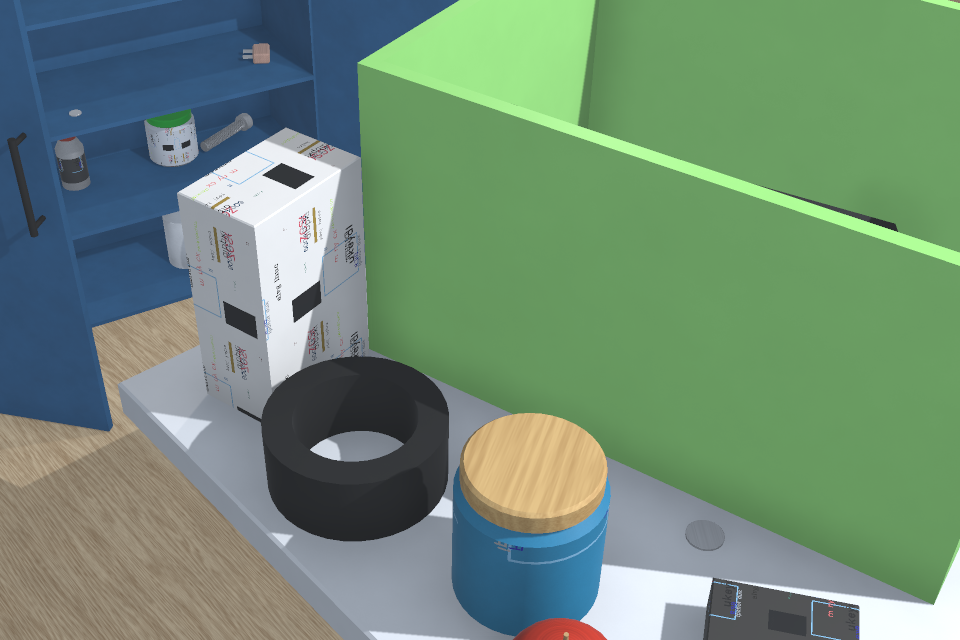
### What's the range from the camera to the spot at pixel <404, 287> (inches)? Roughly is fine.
32 in.

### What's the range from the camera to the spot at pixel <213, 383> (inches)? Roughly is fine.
32 in.

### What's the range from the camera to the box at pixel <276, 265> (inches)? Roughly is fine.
29 in.

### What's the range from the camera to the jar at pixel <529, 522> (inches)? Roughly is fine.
24 in.

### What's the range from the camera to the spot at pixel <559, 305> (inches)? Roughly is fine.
29 in.

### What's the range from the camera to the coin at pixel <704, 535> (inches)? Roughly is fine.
29 in.

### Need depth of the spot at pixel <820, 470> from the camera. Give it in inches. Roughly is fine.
28 in.

